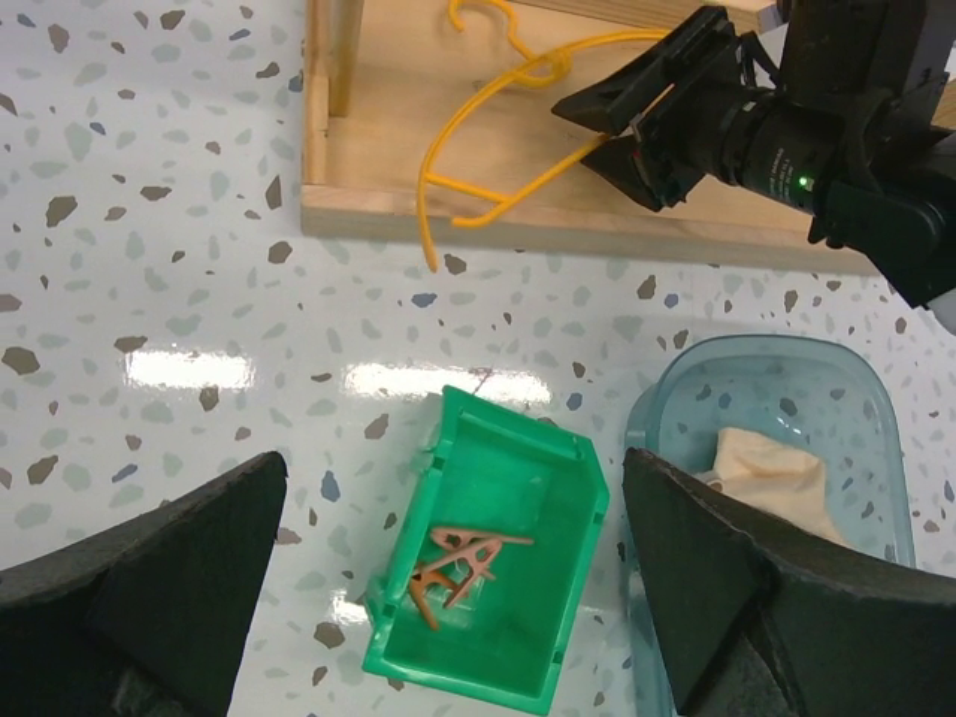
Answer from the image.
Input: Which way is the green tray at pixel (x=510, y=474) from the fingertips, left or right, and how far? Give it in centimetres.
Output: Right 2.6 centimetres
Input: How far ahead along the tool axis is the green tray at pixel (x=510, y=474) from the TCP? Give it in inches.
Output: 6.0 inches
